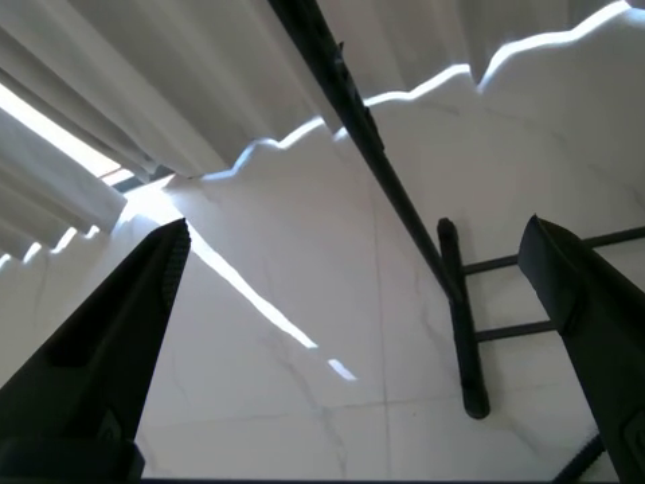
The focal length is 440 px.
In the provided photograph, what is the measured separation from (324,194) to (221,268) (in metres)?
0.360

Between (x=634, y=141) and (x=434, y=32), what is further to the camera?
(x=434, y=32)

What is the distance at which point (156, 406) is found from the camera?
3.577 ft

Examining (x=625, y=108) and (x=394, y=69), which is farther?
(x=394, y=69)

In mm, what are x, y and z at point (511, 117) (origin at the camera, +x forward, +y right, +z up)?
(1050, 452, 298)

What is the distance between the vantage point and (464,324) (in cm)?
81.5

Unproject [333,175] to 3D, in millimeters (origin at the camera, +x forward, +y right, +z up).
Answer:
(1221, 32, 185)

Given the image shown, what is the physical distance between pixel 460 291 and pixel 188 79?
92.4cm

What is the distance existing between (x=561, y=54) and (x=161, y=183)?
4.267 feet

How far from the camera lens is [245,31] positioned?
1.101 metres

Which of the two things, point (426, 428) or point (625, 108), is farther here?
point (625, 108)

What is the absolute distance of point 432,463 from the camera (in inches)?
29.59

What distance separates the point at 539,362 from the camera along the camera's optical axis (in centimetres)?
75.5

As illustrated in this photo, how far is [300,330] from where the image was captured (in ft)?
3.332

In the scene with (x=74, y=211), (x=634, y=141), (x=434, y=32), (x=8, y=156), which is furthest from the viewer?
(x=74, y=211)

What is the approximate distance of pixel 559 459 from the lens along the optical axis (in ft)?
2.209

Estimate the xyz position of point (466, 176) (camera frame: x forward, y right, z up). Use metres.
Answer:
(1.022, 0.336, 0.152)

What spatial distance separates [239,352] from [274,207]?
425 mm

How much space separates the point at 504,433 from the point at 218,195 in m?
1.046

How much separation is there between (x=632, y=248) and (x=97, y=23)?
126.1 centimetres

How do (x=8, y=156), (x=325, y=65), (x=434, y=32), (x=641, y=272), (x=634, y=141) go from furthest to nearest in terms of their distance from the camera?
(x=8, y=156), (x=434, y=32), (x=634, y=141), (x=641, y=272), (x=325, y=65)

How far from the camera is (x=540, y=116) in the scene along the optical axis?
1.013 meters

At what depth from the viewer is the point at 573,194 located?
2.891 feet
